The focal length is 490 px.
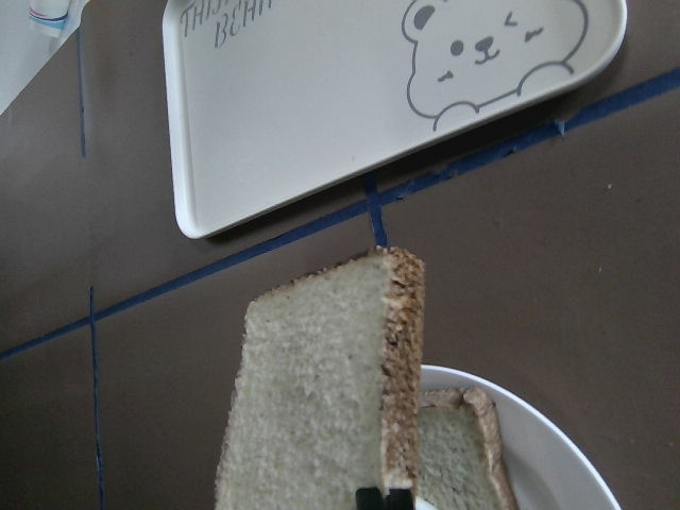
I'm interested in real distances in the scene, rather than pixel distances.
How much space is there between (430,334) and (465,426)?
0.217 feet

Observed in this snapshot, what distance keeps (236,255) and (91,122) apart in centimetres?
32.4

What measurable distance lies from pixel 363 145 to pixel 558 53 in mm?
129

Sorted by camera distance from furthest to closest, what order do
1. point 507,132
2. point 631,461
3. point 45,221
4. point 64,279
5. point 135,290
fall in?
1. point 45,221
2. point 64,279
3. point 135,290
4. point 507,132
5. point 631,461

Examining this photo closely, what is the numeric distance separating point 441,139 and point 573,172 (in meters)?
0.078

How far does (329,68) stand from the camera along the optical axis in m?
0.365

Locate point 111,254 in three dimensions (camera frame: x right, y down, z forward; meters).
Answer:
(-0.250, 0.001, 0.534)

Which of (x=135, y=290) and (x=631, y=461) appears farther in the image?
(x=135, y=290)

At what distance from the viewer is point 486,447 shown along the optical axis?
0.778ft

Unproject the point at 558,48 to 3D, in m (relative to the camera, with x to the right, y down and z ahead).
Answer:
(0.118, -0.111, 0.266)

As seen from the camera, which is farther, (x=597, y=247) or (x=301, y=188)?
(x=301, y=188)

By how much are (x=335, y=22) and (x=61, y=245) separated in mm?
449

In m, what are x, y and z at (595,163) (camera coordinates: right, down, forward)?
(0.130, -0.046, 0.252)

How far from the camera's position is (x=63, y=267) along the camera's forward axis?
59.7 cm

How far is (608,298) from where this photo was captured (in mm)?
242

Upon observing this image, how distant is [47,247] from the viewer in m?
0.632

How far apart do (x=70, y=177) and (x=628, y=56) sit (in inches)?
23.75

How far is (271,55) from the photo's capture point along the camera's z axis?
16.07 inches

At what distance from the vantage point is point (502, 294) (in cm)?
27.4

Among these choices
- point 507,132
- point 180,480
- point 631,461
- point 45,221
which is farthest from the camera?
point 45,221

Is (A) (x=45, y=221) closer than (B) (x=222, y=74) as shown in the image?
No

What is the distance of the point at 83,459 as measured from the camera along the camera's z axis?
529mm

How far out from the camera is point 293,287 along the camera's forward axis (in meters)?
0.189
